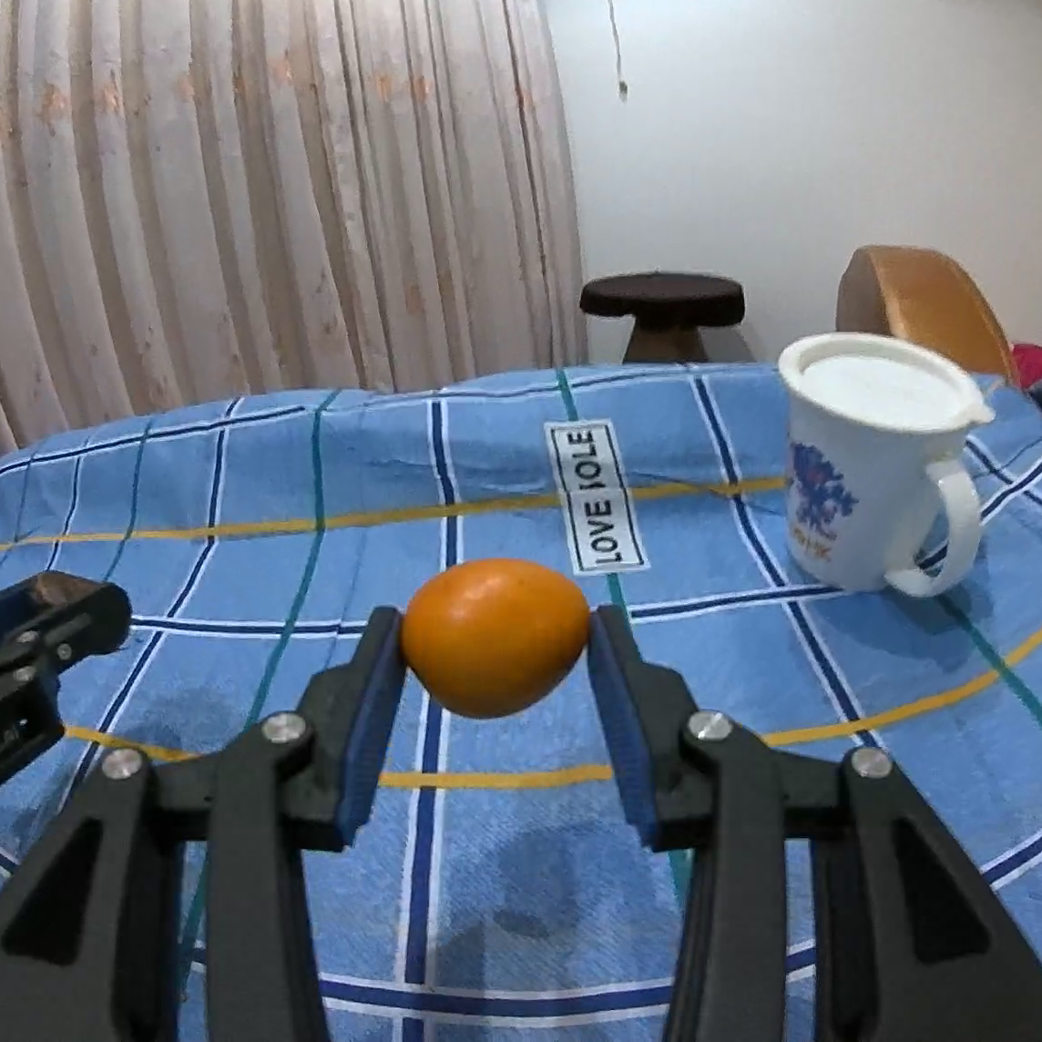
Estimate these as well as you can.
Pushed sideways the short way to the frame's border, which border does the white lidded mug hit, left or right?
right
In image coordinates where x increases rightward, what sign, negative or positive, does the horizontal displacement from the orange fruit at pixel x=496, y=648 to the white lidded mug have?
positive
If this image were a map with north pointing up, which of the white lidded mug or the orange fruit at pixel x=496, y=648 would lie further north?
the white lidded mug
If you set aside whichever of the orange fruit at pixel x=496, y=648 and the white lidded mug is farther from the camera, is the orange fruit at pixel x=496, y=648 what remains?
yes
